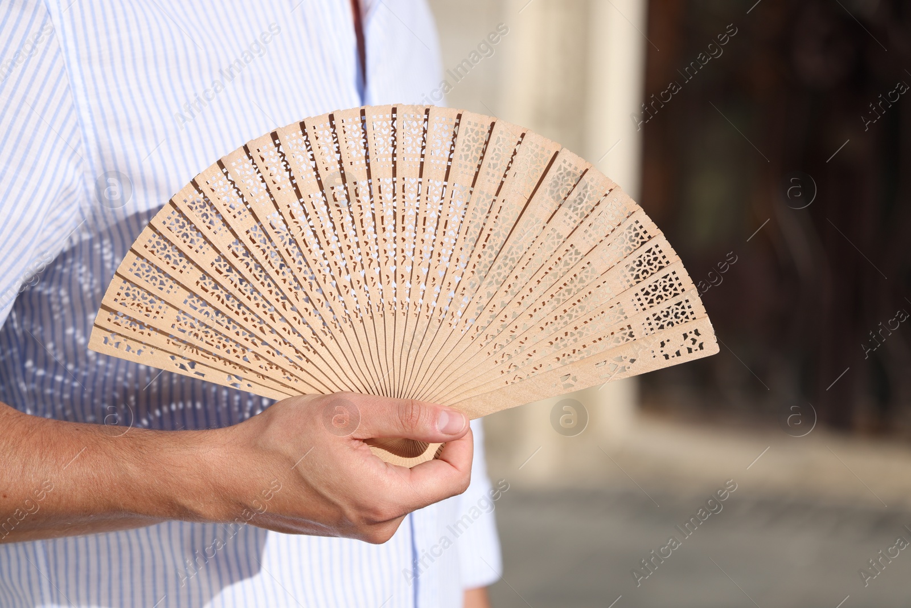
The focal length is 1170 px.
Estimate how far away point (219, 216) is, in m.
0.634
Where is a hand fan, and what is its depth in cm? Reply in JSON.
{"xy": [403, 270], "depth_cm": 64.2}
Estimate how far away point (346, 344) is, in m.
0.638
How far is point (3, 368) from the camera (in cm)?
66.3
